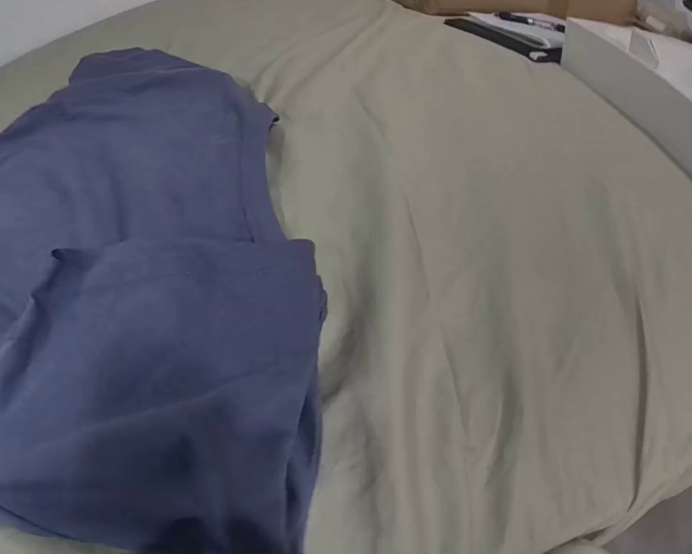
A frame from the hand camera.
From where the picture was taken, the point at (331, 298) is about 0.215 meters away.
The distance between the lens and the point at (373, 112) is 0.340 meters.
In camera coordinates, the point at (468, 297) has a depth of 0.218 meters.
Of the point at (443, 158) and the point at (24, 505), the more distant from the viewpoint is the point at (443, 158).
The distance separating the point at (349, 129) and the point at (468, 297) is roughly 0.171 meters.
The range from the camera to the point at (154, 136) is 0.307 meters.
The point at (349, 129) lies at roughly 0.321 meters from the camera.
